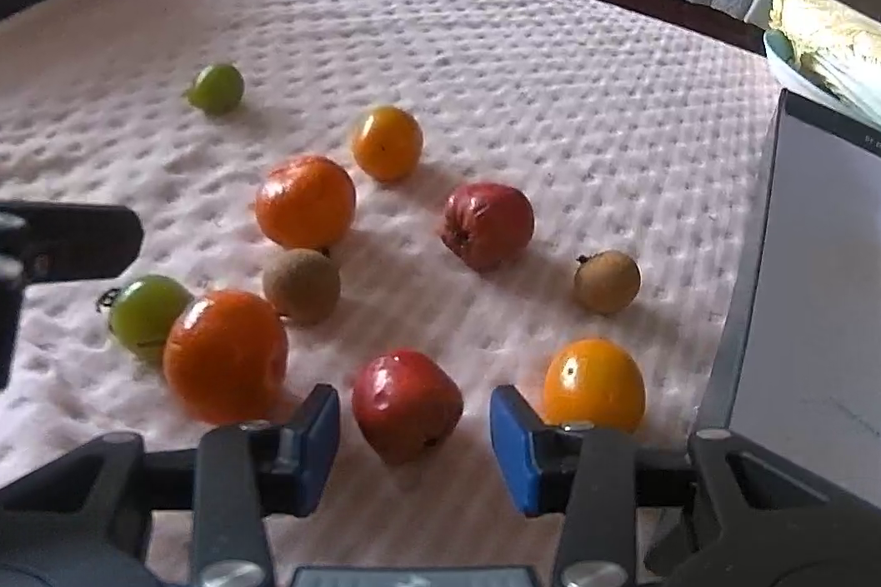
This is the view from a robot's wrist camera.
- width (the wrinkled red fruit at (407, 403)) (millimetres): 24
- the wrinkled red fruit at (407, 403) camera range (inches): 5.4
